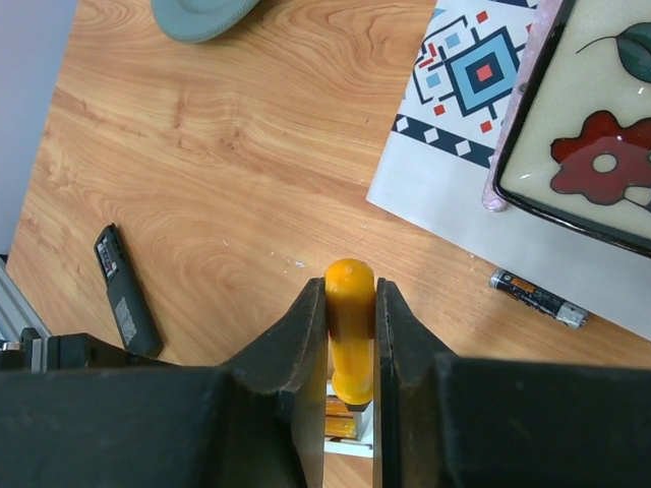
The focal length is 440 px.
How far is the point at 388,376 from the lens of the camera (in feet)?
0.236

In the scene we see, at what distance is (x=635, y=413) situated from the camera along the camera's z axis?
0.101ft

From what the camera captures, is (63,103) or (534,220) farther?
(63,103)

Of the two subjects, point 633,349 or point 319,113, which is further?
point 319,113

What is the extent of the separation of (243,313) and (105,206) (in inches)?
9.84

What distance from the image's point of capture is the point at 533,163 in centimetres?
18.1

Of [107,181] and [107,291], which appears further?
[107,181]

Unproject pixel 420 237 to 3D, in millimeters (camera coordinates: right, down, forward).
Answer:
(52, -4, 234)

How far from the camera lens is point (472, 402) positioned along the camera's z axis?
0.106 feet

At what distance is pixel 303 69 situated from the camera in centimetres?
30.6

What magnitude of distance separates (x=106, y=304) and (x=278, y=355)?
1.363 ft

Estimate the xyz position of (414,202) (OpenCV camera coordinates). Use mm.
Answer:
(47, -22, 228)

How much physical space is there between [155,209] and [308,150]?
0.186m

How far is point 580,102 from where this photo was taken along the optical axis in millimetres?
174

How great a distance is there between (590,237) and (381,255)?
107mm

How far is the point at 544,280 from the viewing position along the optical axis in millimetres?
188

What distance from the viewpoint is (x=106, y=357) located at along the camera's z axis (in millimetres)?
237

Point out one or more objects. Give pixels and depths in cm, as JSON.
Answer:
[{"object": "orange screwdriver handle", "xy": [351, 336], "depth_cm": 13.9}, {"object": "black remote", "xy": [125, 291], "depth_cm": 39.6}, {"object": "placemat", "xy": [452, 173], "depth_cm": 22.0}]
